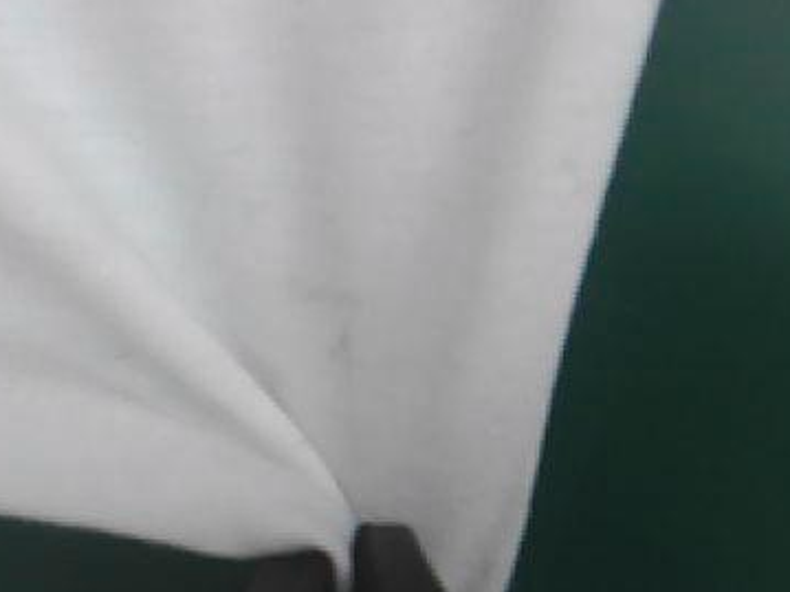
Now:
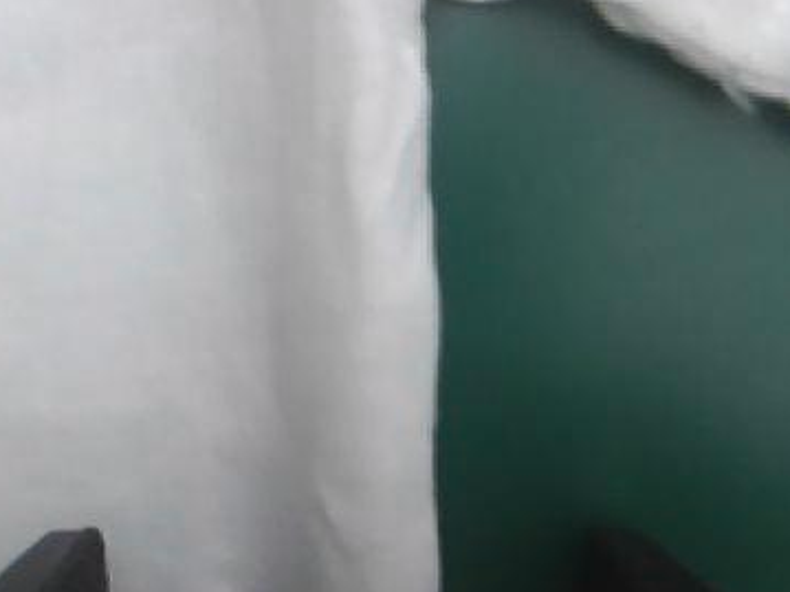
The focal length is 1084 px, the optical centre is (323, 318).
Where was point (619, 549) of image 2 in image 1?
on the gripper
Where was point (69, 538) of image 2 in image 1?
on the gripper
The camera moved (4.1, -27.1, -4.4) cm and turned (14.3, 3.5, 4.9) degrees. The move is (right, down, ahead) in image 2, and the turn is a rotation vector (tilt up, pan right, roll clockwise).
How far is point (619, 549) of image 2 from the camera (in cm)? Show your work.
In image 1: it moves with the camera, so can't triangulate
Depth by eye ≈ 11.0 cm
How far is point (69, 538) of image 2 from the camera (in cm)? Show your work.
In image 1: it moves with the camera, so can't triangulate
Depth by eye ≈ 11.5 cm
